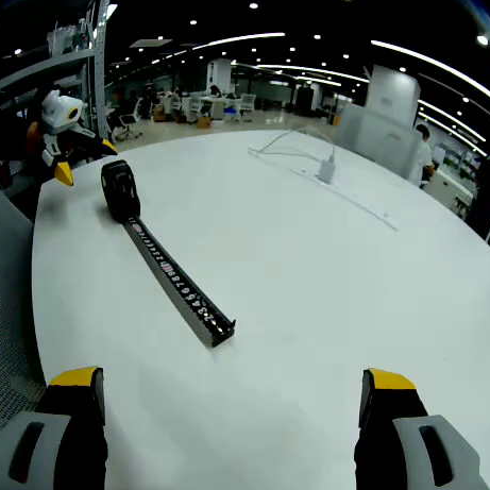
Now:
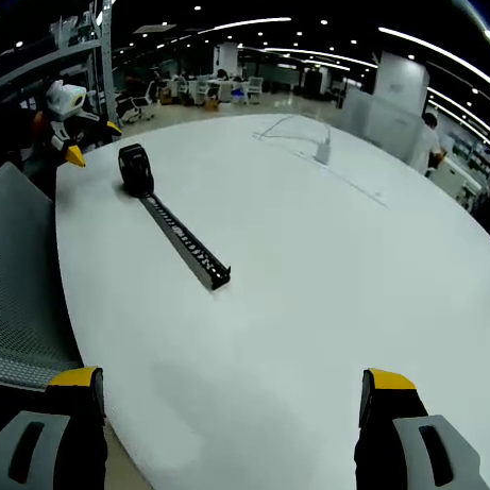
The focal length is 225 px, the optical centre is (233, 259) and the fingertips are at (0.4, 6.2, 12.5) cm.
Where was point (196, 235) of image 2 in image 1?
[188, 275]
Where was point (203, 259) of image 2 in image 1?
[199, 308]
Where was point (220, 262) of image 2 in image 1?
[221, 312]
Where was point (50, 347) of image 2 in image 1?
[20, 406]
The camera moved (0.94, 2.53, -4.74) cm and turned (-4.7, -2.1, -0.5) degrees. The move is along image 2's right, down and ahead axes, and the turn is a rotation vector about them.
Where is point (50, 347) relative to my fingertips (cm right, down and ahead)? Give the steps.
Same point in image 1: (20, 406)
Lens distortion: too large to triangulate
Estimated depth ≈ 16.5 cm
Right of the camera ≈ -19.3 cm
Down from the camera ≈ 9.3 cm
From the fingertips = (right, down, depth) - fingertips = (-19.3, 9.3, 16.5) - (0.4, 6.2, 12.5) = (-19.7, 3.1, 4.0) cm
Between the fingers? no
